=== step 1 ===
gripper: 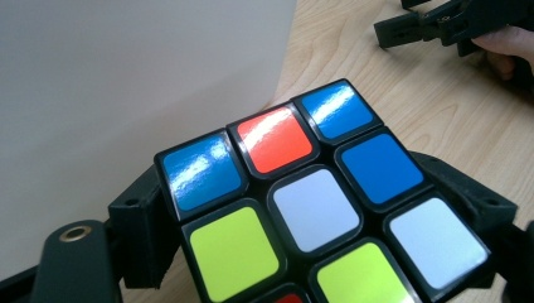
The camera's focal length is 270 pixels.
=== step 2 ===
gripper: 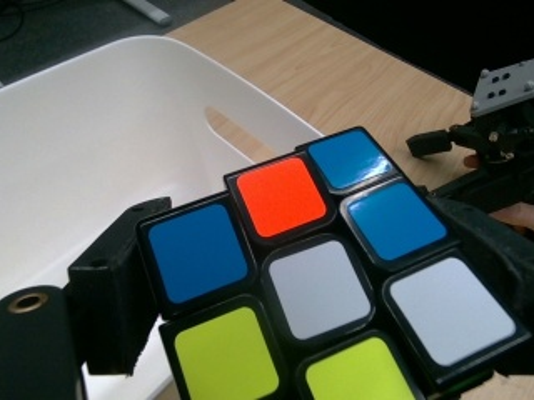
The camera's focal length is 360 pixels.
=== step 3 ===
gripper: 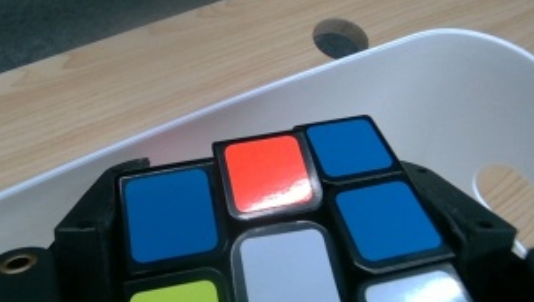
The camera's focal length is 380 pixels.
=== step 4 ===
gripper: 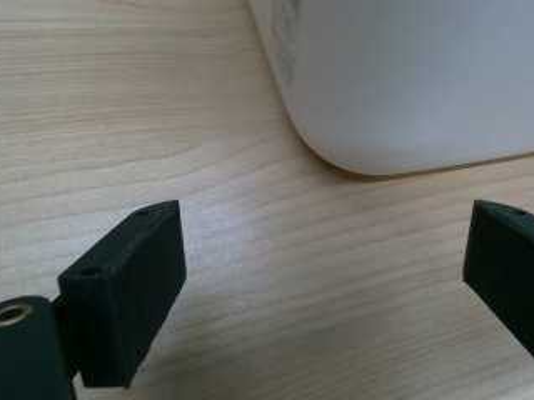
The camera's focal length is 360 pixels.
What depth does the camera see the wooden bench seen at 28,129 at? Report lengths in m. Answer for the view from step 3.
Roughly 0.260 m.

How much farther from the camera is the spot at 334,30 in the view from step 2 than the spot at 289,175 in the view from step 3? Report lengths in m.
0.442 m.

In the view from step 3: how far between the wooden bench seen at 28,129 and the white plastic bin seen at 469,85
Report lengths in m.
Roughly 0.270 m.

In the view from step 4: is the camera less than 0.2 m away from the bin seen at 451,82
Yes.

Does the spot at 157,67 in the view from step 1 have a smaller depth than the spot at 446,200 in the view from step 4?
Yes.

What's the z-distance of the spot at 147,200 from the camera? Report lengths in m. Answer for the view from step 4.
Roughly 0.132 m.

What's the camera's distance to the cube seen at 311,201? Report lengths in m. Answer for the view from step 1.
Roughly 0.067 m.

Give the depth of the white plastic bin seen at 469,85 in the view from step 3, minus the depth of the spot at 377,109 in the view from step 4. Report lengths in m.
0.057 m.

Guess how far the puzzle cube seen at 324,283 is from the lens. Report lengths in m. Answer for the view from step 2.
Roughly 0.070 m.

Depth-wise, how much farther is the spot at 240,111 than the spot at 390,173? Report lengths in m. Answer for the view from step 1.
Roughly 0.105 m.

